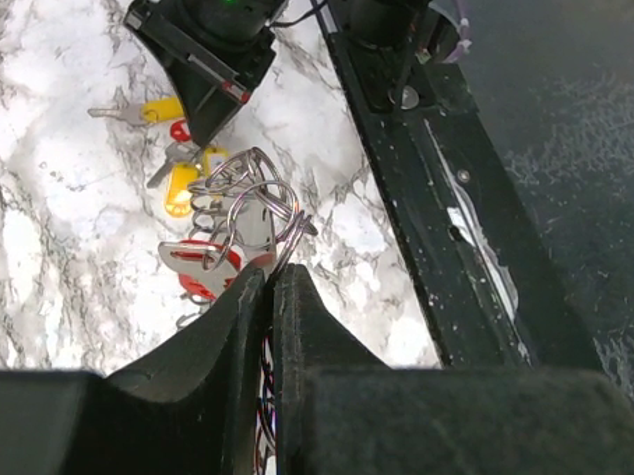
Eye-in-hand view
closer to camera: point (524,45) or point (57,189)?

Point (57,189) sits closer.

closer to camera: point (161,77) or point (284,250)?

Point (284,250) sits closer.

closer to camera: point (437,171) or point (430,348)?

Point (430,348) sits closer.

is point (190,140) further away than 300 mm from cam
Yes or no?

yes

